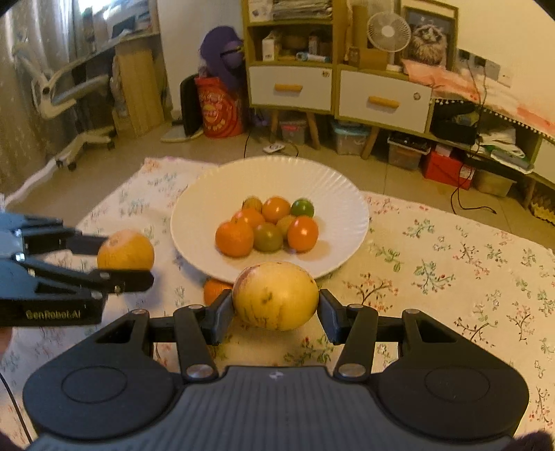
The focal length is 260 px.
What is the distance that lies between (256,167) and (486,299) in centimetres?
32.8

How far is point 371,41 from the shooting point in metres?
0.772

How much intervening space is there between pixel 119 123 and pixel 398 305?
193.5cm

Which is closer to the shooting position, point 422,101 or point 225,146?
point 422,101

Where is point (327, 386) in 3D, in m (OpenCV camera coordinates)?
(0.012, 0.035, 0.051)

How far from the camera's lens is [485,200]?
2.727ft

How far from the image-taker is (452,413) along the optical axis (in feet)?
0.113

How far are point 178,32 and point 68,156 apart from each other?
1.083 meters

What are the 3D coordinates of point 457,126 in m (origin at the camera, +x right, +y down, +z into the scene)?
(0.688, -0.412, 0.732)

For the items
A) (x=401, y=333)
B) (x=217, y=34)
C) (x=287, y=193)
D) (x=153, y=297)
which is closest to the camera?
(x=401, y=333)

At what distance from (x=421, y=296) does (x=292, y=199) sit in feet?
0.623

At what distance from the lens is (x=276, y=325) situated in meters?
0.121

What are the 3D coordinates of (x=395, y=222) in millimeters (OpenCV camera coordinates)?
(149, -17, 296)

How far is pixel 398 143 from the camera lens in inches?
35.86

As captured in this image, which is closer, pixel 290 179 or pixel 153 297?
pixel 153 297

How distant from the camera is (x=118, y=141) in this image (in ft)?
4.887

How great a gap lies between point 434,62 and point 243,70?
892 millimetres

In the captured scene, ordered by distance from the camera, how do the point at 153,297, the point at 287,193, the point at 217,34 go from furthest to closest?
the point at 217,34, the point at 287,193, the point at 153,297

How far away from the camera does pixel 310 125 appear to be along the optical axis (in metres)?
1.058

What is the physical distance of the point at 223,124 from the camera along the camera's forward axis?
122.8cm

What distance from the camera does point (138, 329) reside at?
7.2 cm

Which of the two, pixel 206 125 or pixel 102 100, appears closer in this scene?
pixel 206 125

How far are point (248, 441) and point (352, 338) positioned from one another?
4.8 cm
